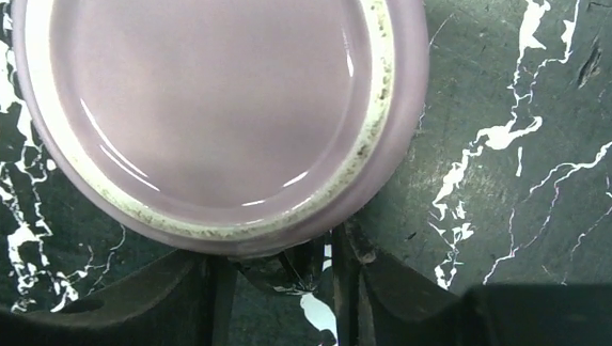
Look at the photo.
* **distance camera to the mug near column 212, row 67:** 0.088 meters
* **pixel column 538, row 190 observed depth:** 0.172 meters
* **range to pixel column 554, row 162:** 0.169 meters
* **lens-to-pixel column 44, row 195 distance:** 0.197 meters
